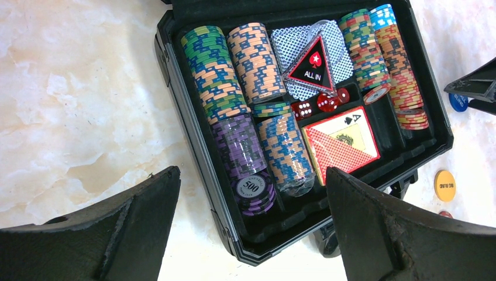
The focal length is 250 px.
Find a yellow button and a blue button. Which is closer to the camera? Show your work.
Yellow button: pixel (445, 184), depth ~ 38.6 cm
Blue button: pixel (460, 105), depth ~ 42.5 cm
Compare the depths: 38.6 < 42.5
Answer: yellow button
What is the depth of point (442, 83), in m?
0.418
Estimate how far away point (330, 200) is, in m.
0.140
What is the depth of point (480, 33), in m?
0.489
